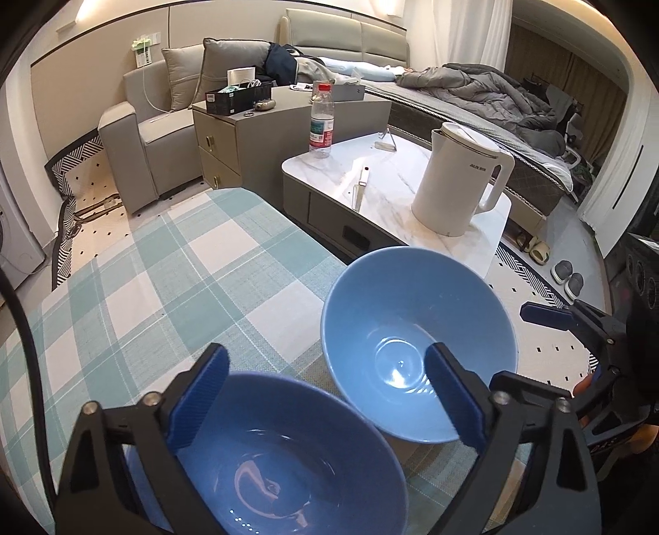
Looking through the camera, the point at <316, 288> is about 29 centimetres away.
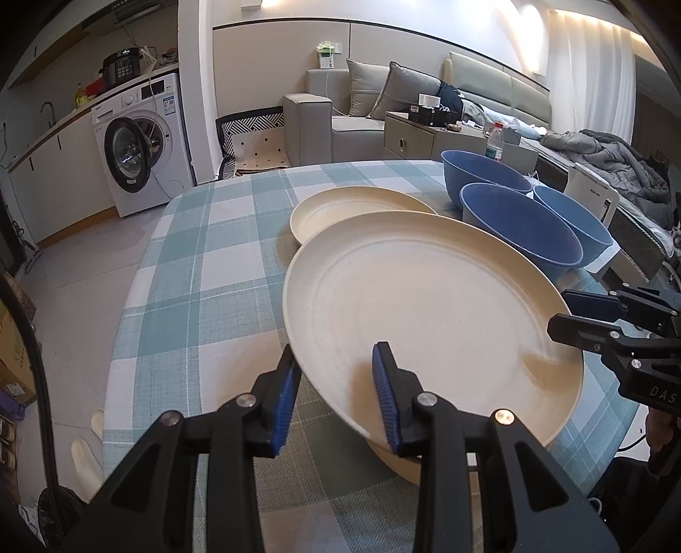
Looking through the camera, the point at <224, 98> is about 147 centimetres away.
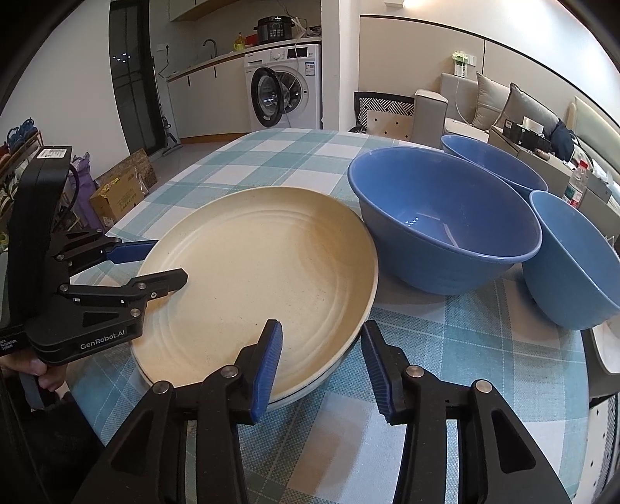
Looking through the camera, the point at <369, 279> is about 15 centimetres away.
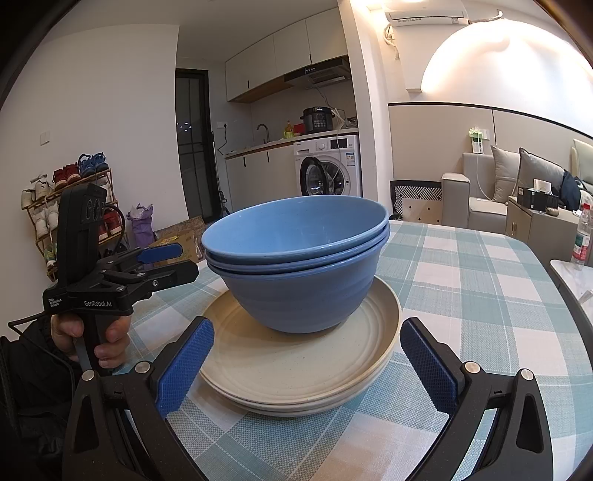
Looking through the camera, the point at <177, 113> is about 193 centimetres away.
